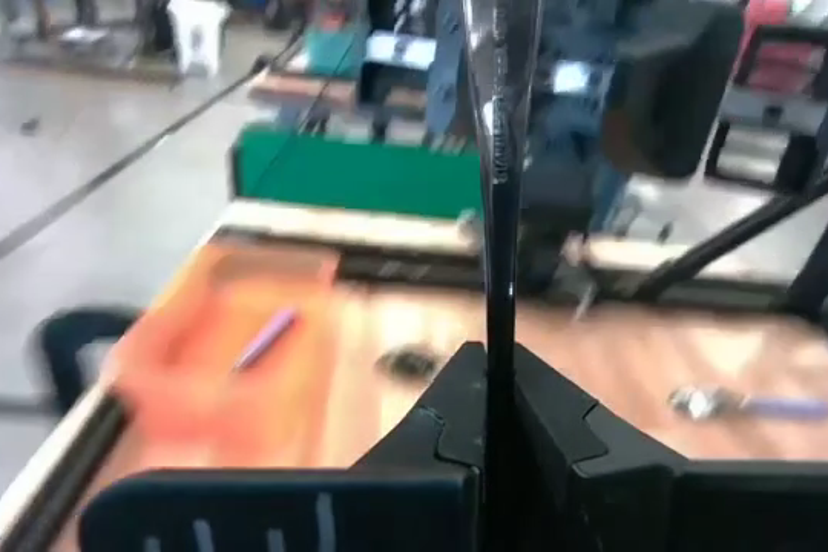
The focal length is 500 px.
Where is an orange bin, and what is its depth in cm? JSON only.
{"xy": [244, 413], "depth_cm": 34.5}
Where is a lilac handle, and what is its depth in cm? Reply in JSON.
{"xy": [791, 408], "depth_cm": 48.5}
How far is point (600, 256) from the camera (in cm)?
70.2
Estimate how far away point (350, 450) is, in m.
0.374
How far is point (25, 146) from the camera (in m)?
2.961
